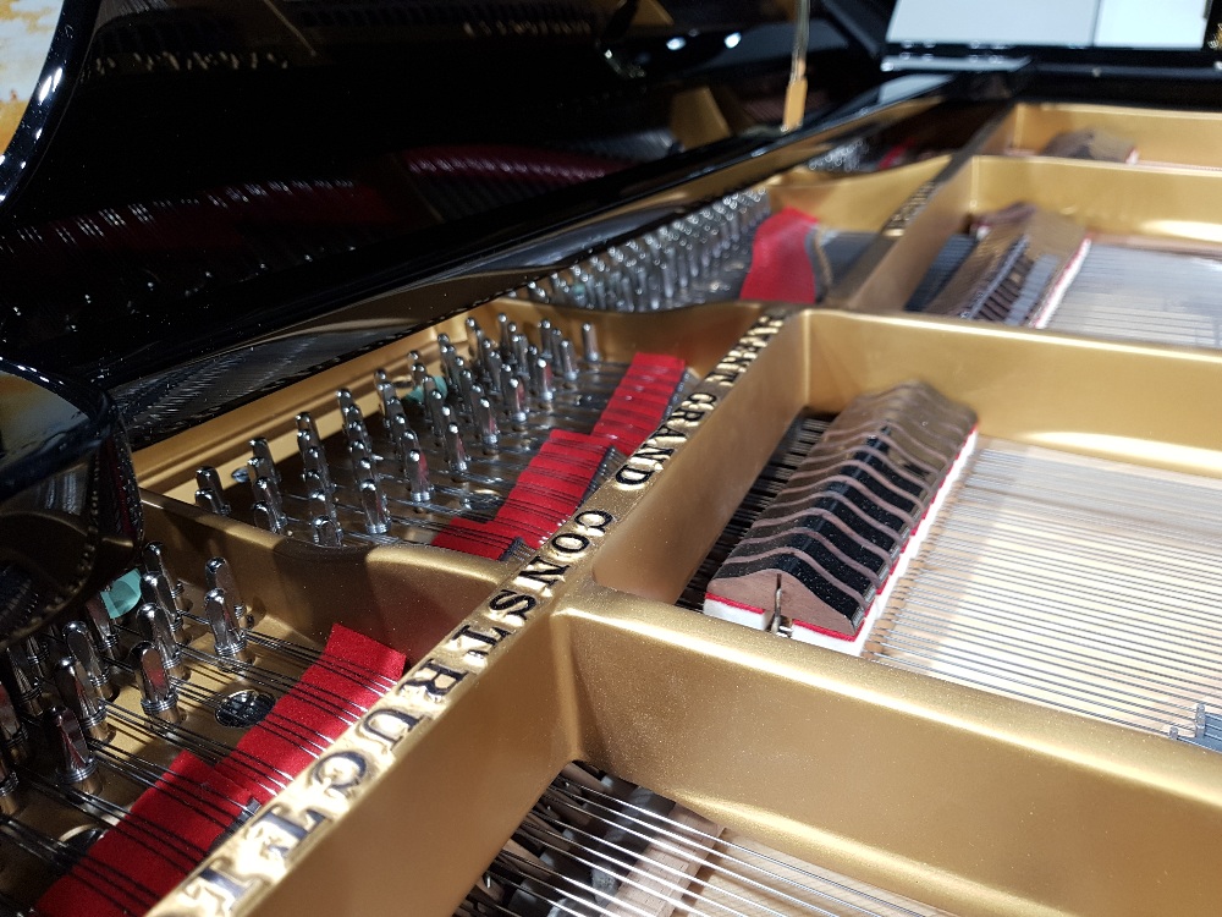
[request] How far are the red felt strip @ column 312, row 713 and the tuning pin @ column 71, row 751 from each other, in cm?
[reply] Around 6.5 cm
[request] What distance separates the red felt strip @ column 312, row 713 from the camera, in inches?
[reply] Around 17.3 in
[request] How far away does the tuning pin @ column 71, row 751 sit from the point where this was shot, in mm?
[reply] Around 426 mm
